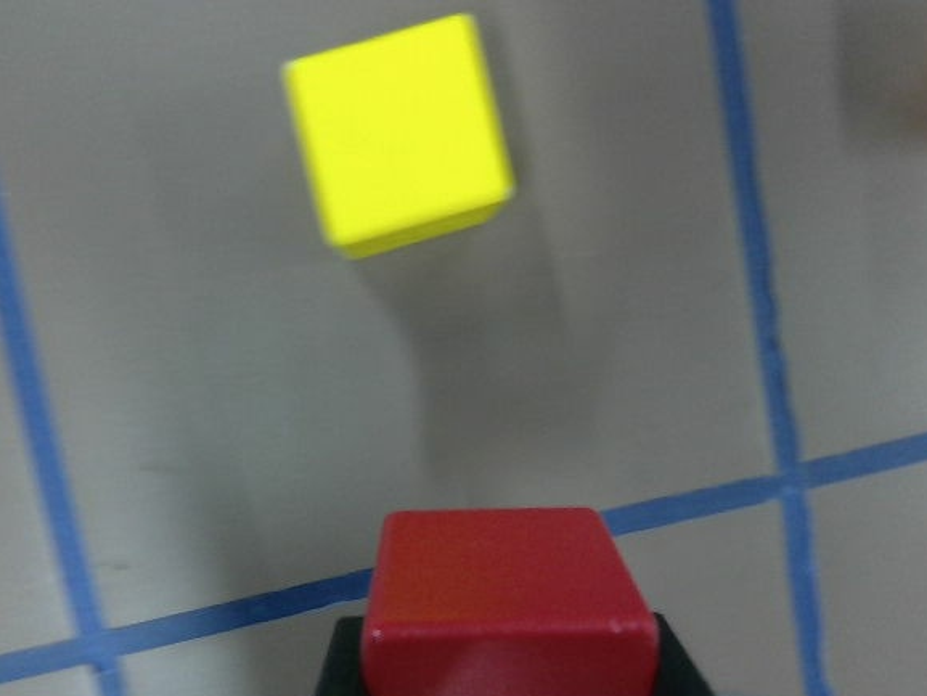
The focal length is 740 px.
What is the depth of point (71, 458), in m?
0.241
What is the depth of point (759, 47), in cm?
24.2
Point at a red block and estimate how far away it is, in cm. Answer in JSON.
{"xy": [508, 655], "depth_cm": 12.4}
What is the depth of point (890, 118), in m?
0.247
